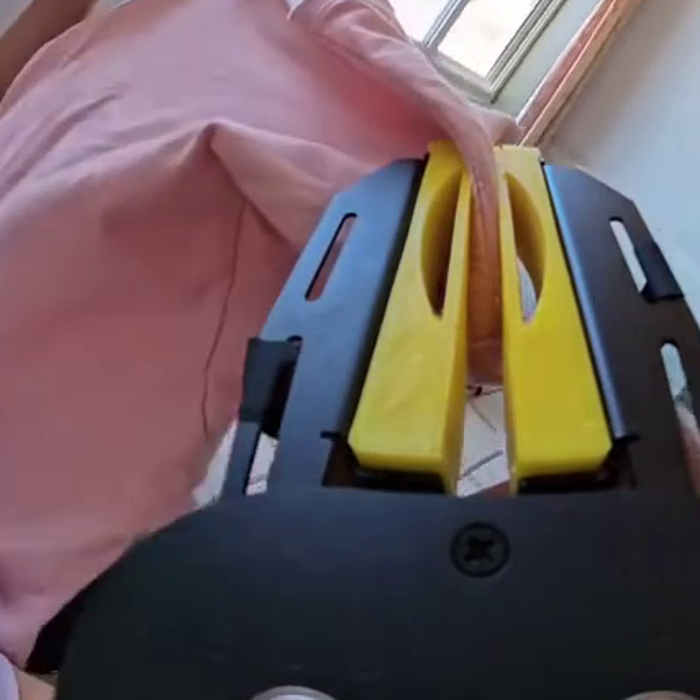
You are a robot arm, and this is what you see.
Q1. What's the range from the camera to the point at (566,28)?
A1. about 2.006 meters

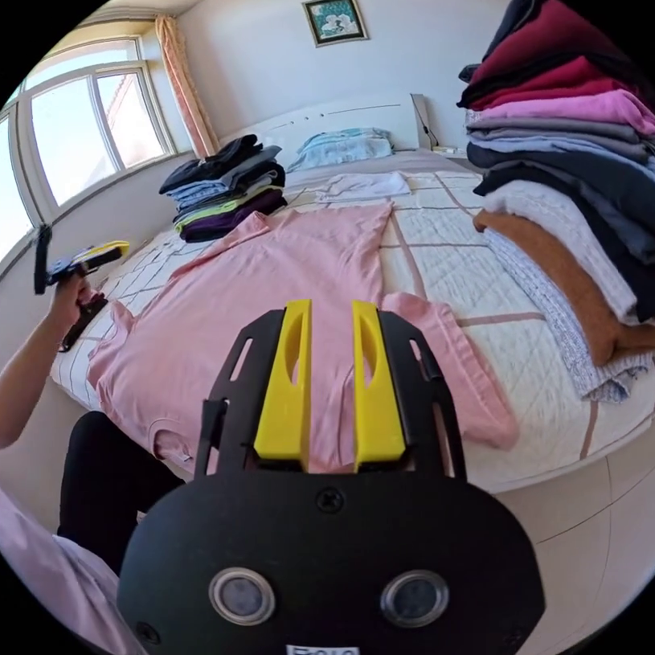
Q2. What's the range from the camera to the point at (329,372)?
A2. about 0.235 meters

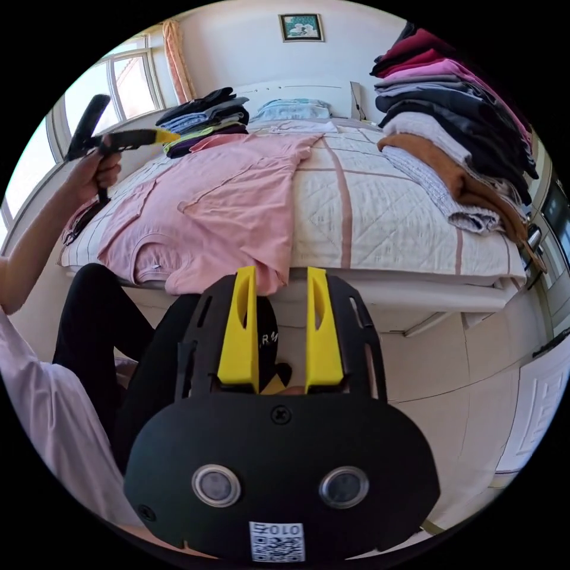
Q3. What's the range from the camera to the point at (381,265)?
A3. about 0.208 meters

